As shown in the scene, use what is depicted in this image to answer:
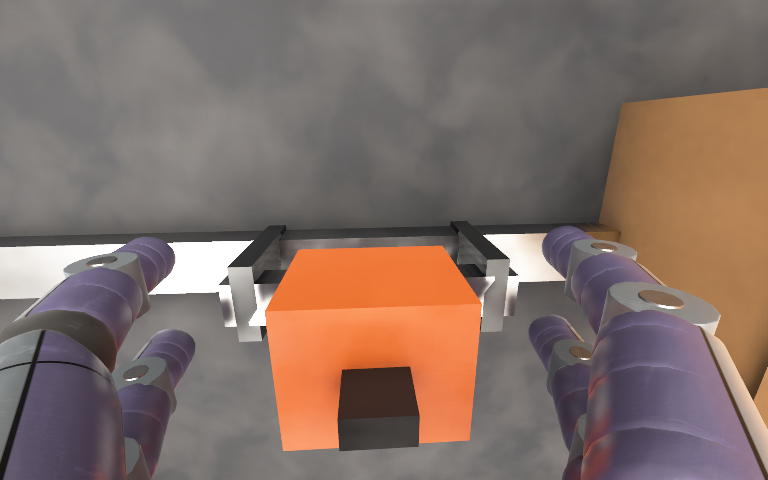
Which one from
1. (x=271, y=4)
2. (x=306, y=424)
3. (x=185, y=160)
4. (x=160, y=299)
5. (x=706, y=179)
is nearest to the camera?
(x=306, y=424)

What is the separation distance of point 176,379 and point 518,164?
0.661ft

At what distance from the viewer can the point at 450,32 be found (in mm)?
175

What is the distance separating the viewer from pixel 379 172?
195 mm

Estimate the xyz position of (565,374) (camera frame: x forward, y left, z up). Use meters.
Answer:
(0.123, -0.067, -0.050)

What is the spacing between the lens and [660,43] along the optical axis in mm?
182

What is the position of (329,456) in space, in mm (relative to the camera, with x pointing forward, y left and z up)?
(260, 42, -168)

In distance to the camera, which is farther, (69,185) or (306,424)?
(69,185)

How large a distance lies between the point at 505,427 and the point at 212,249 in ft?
0.812

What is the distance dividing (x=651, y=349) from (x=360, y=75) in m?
0.170

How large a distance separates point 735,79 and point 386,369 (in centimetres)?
25.4

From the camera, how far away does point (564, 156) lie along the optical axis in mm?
198

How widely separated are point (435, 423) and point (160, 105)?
7.87 inches

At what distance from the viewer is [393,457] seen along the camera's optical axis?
264 millimetres

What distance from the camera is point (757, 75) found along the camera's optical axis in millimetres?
190

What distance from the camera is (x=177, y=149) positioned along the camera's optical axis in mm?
185

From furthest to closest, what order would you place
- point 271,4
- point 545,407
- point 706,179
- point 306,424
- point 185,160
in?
point 545,407 > point 185,160 > point 271,4 > point 706,179 > point 306,424

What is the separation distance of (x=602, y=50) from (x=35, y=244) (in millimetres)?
323

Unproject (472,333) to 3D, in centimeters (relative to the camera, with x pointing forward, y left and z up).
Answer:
(9.7, -2.6, -2.7)

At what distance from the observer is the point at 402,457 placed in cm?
26.4

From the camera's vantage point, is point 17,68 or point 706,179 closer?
point 706,179

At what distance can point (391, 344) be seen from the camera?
0.316ft

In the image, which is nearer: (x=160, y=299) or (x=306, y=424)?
(x=306, y=424)
